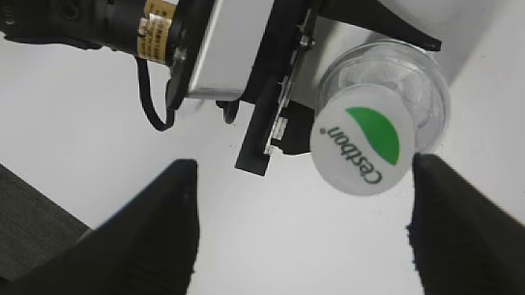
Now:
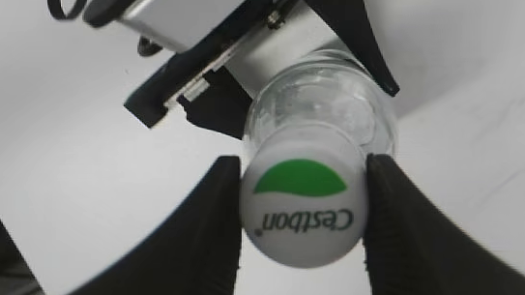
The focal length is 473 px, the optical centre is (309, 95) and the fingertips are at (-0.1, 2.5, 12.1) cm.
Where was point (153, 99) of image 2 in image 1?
[252, 151]
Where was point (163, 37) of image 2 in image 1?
[223, 91]
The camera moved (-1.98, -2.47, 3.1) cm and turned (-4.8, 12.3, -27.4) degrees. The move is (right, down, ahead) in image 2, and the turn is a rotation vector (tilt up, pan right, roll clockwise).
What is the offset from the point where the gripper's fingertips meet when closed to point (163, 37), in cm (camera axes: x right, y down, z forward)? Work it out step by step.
Same point in image 1: (223, 91)
Lens distortion: small
Without the rotation = (223, 91) rotated by (4.8, -12.3, 27.4) degrees = (137, -16)
Disparity in y = -16 - 37 = -53 px
Pixels from centre = -16 - 95 = -111 px
Depth = (focal length × move down - pixels from centre × move ahead) / disparity = (473 × (-2.47) - (-111) × 3.1) / (-53) = (-1168.31 - (-344.1)) / (-53) = -824.21 / (-53) = 15.6 cm
Right of the camera = (x - centre x) × depth / focal length = (163 - 309) × 15.6 / 473 = -4.8 cm
Down from the camera = (y - centre y) × depth / focal length = (37 - 95) × 15.6 / 473 = -1.9 cm
From the fingertips = (right, down, depth) - fingertips = (-4.8, -1.9, 15.6) - (-0.1, 2.5, 12.1) = (-4.7, -4.4, 3.5) cm
Between the fingers? no
